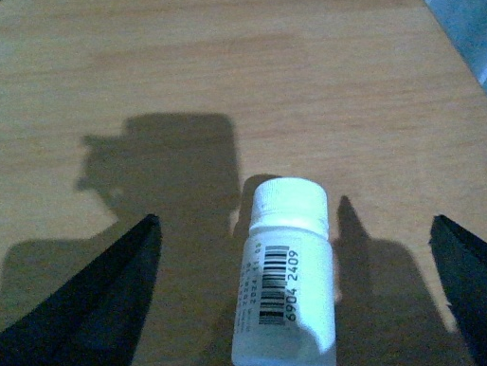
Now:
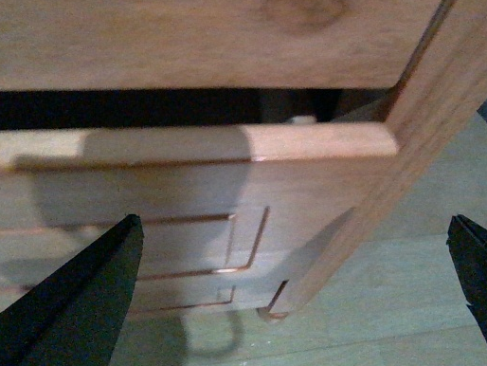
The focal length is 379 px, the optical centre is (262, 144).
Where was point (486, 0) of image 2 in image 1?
out of view
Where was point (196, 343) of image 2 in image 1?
out of view
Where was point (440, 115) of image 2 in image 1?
out of view
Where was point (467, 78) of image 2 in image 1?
out of view
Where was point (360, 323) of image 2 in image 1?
out of view
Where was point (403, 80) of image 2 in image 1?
out of view
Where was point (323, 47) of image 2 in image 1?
out of view
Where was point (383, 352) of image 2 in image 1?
out of view
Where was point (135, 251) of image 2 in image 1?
on the gripper
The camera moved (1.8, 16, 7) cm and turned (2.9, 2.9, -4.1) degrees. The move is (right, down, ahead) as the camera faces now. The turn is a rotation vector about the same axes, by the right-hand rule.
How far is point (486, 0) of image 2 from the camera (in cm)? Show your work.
Same point in image 1: out of view, so can't triangulate
Depth ~ 9.5 cm
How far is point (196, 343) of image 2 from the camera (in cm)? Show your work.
Same point in image 1: out of view, so can't triangulate
Depth ~ 43.4 cm
